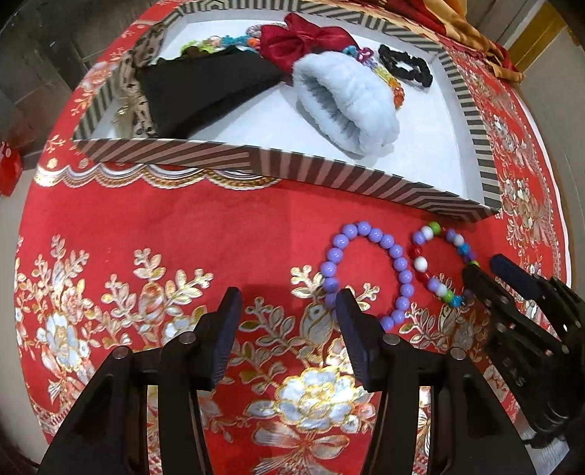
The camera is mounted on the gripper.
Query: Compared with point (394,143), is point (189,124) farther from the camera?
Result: Nope
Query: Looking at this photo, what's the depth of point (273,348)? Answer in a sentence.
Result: The depth is 0.127 metres.
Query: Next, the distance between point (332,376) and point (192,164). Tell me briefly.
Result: Around 0.161 metres.
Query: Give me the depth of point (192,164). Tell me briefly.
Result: 0.137 metres from the camera.
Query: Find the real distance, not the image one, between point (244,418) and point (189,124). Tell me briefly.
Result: Close to 0.191 metres.
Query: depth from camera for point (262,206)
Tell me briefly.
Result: Looks like 0.144 metres.
